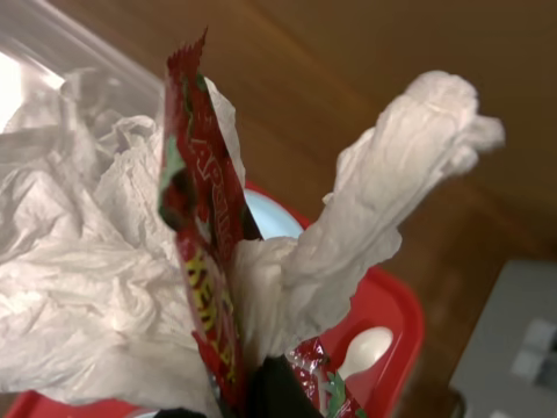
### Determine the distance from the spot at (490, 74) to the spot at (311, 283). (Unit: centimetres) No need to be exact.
30 cm

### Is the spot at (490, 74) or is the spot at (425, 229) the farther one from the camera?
the spot at (425, 229)

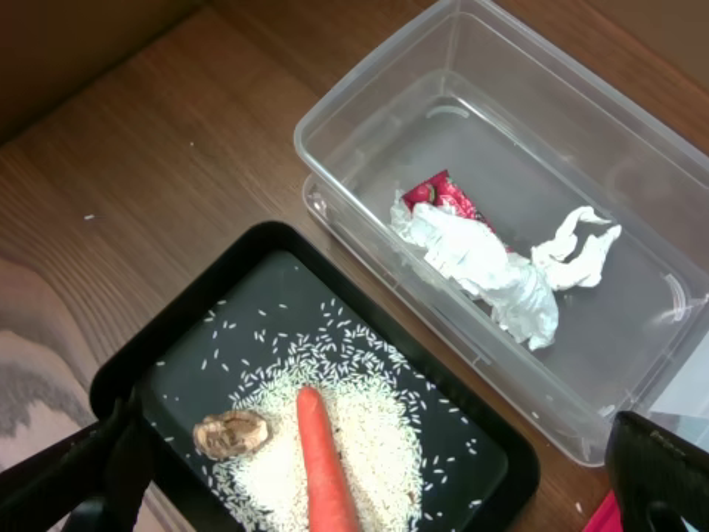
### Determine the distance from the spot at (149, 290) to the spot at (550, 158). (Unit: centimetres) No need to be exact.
36 cm

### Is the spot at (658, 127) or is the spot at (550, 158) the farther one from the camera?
the spot at (550, 158)

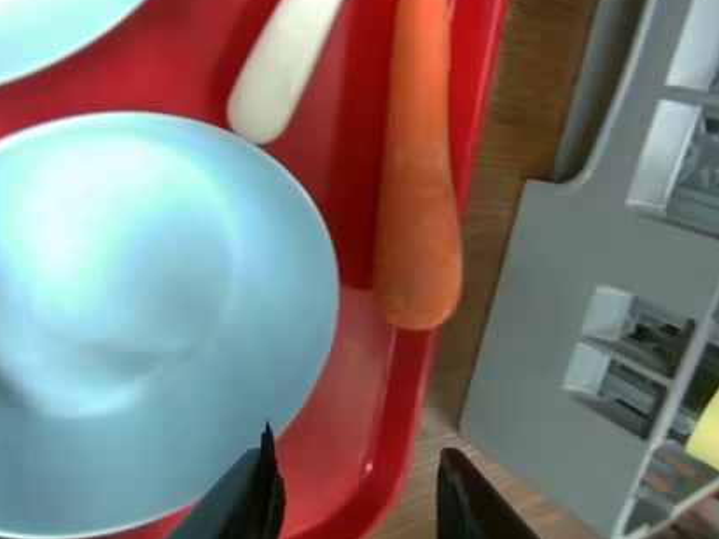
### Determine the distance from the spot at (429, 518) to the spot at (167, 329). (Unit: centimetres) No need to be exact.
24 cm

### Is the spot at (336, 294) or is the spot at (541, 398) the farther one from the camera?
the spot at (541, 398)

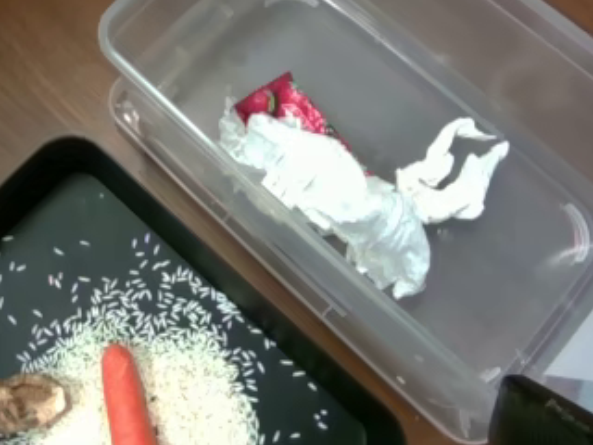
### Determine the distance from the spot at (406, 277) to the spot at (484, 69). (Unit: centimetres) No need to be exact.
15 cm

